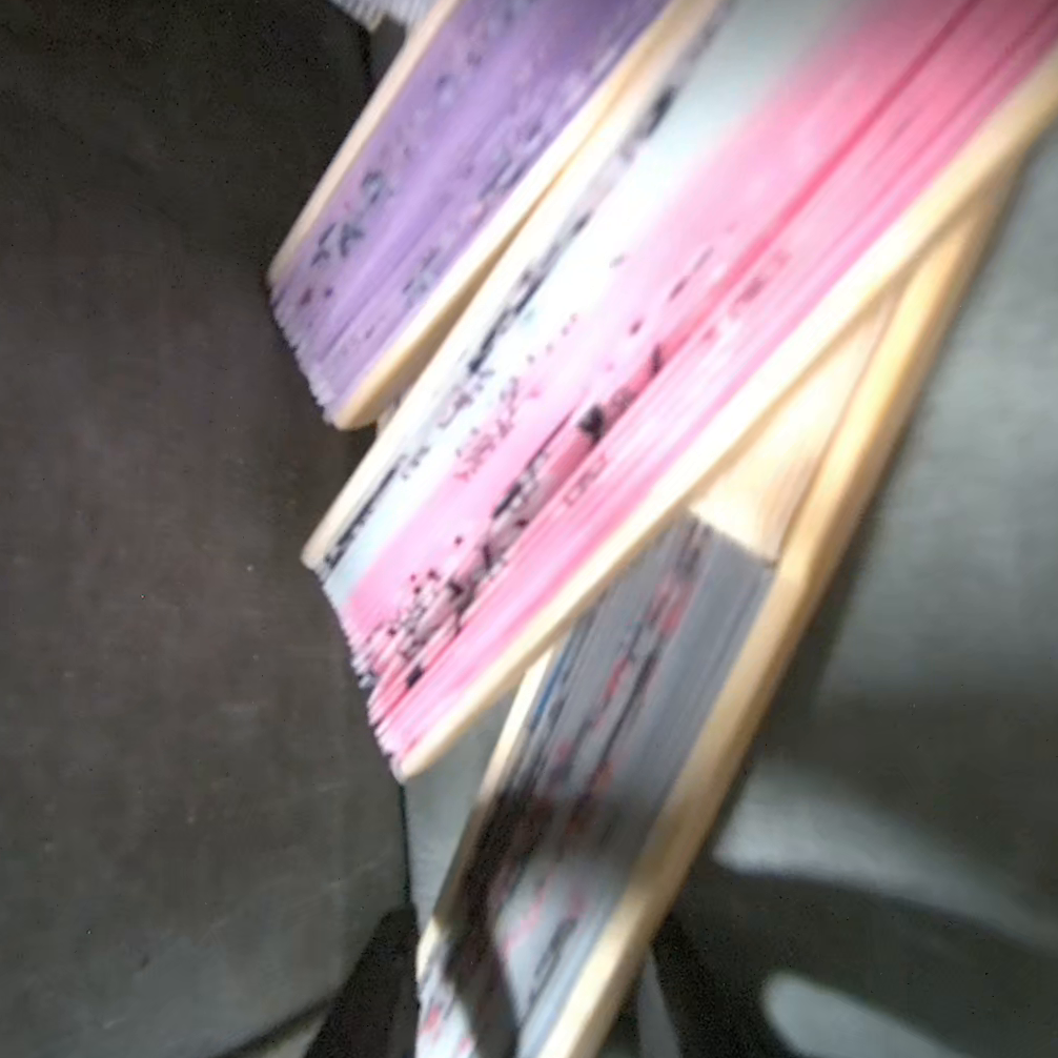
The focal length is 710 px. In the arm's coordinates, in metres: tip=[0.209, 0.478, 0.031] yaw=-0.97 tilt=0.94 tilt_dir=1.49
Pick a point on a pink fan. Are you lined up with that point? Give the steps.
Pink fan: pixel (610, 410)
Going straight down, the gripper lands at: (526, 947)
Offset right in the picture ≈ 0.023 m
Offset up in the picture ≈ 0.063 m
Picture right, in the arm's axes = (cos(yaw), sin(yaw)) = (cos(-0.97), sin(-0.97)) = (0.565, -0.825)
Picture up, in the arm's axes = (-sin(yaw), cos(yaw)) = (0.825, 0.565)
Move = offset right · picture right + offset up · picture up = 0.023 · (0.565, -0.825) + 0.063 · (0.825, 0.565) = (0.065, 0.017) m
Goal = tip + move = (0.209, 0.478) + (0.065, 0.017) = (0.274, 0.495) m
Length of the move = √(0.065² + 0.017²) = 0.067 m
Lined up (within 0.02 m)? 0.067 ≥ 0.02, so no
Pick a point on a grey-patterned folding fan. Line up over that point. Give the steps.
Grey-patterned folding fan: pixel (599, 826)
Going straight down, the gripper lands at: (526, 947)
Offset right in the picture ≈ 0.012 m
Offset up in the picture ≈ 0.018 m
Picture right, in the arm's axes = (cos(yaw), sin(yaw)) = (cos(-0.97), sin(-0.97)) = (0.565, -0.825)
Picture up, in the arm's axes = (-sin(yaw), cos(yaw)) = (0.825, 0.565)
Move = offset right · picture right + offset up · picture up = 0.012 · (0.565, -0.825) + 0.018 · (0.825, 0.565) = (0.022, 0.000) m
Goal = tip + move = (0.209, 0.478) + (0.022, 0.000) = (0.231, 0.478) m
Length of the move = √(0.022² + 0.000²) = 0.022 m
Lined up before the move (within 0.02 m)? 0.022 ≥ 0.02, so no
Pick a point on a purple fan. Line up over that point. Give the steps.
Purple fan: pixel (458, 168)
Going straight down, the gripper lands at: (526, 947)
Offset right in the picture ≈ 0.001 m
Offset up in the picture ≈ 0.095 m
Picture right, in the arm's axes = (cos(yaw), sin(yaw)) = (cos(-0.97), sin(-0.97)) = (0.565, -0.825)
Picture up, in the arm's axes = (-sin(yaw), cos(yaw)) = (0.825, 0.565)
Move = offset right · picture right + offset up · picture up = 0.001 · (0.565, -0.825) + 0.095 · (0.825, 0.565) = (0.079, 0.053) m
Goal = tip + move = (0.209, 0.478) + (0.079, 0.053) = (0.288, 0.531) m
Length of the move = √(0.079² + 0.053²) = 0.095 m
Lined up before the move (within 0.02 m)? 0.095 ≥ 0.02, so no
